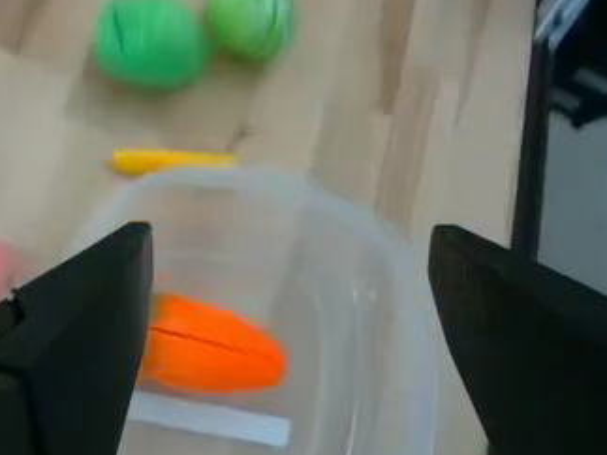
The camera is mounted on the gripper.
On the wrist camera, does the arm need to shift up or down to be pointed dead at the orange carrot at x=211, y=345?

Down

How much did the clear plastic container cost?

Can't tell from the photo

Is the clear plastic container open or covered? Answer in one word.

Open

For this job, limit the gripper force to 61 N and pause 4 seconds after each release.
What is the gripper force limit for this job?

61 N

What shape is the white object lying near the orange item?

A long, straight strip

